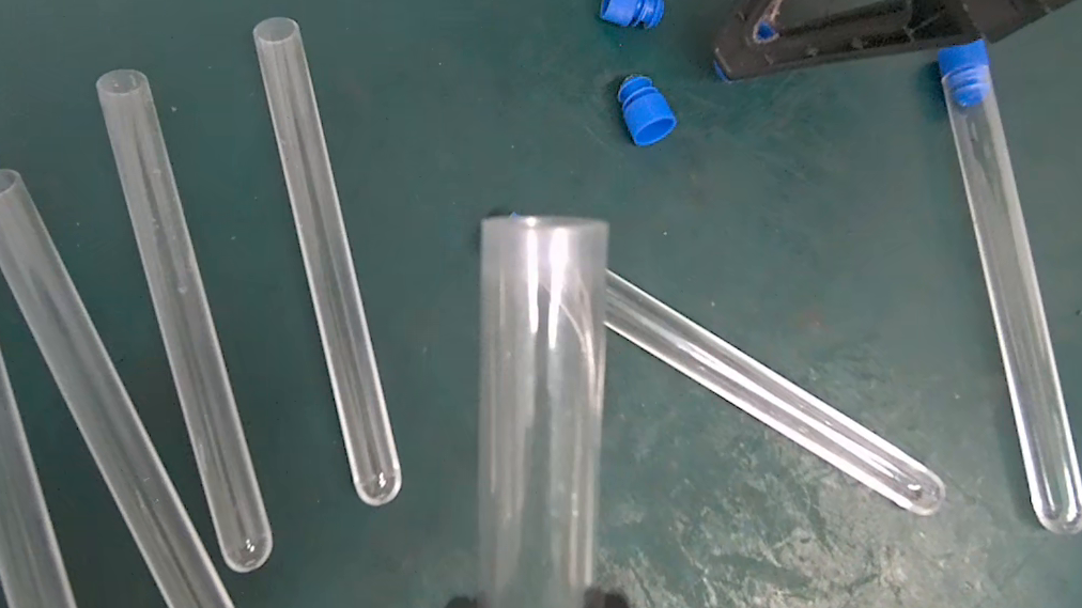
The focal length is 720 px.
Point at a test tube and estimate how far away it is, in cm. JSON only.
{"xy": [281, 58], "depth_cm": 24.3}
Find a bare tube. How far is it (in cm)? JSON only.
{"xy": [67, 338], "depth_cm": 21.4}
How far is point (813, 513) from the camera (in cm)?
22.6
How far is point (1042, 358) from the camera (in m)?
0.246
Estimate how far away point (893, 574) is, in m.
0.224
